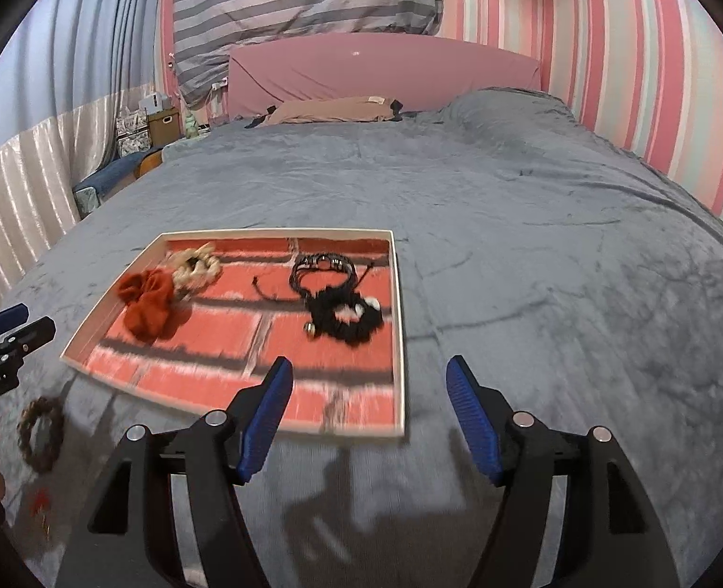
Query: What depth would a depth sensor at the camera report for the point at (497, 280)?
Result: 12.2 inches.
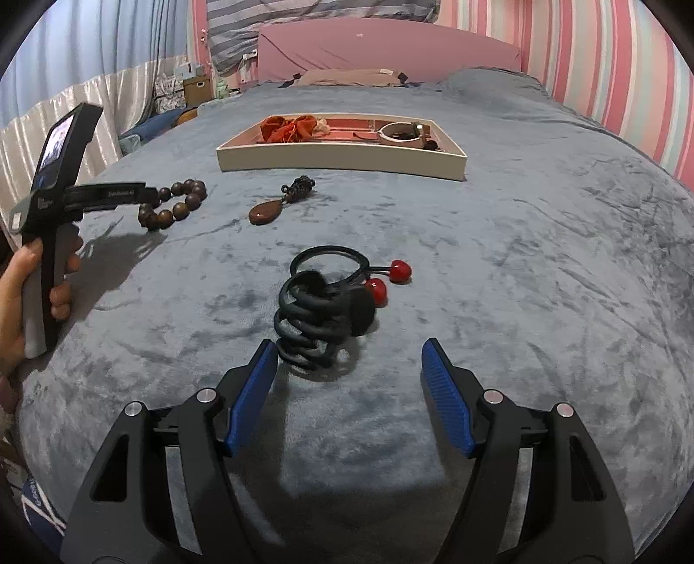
Query: What depth would a depth sensor at the camera report for the point at (226, 63)?
Result: 59.1 inches.
